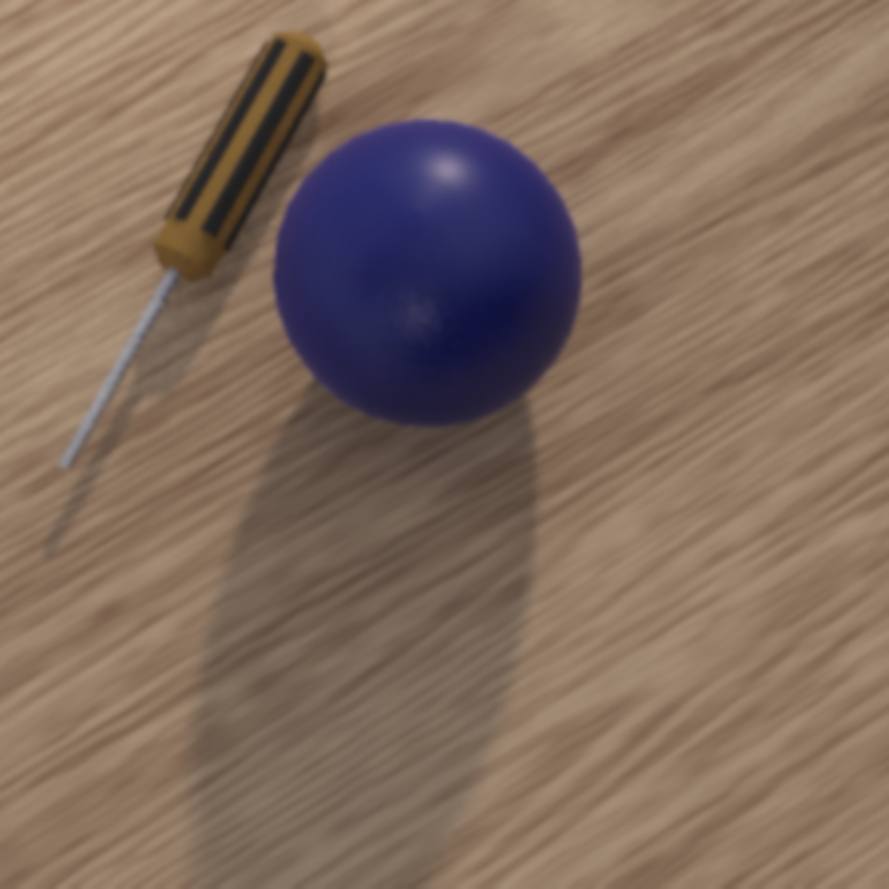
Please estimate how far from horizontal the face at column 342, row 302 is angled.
39 deg
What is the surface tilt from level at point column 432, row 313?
35 deg
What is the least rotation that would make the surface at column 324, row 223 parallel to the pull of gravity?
55 deg
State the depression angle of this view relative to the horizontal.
75 deg
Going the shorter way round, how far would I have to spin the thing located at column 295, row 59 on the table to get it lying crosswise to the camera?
63 deg
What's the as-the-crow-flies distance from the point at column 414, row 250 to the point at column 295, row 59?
4 in
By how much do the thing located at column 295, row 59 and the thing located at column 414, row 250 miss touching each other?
1 in
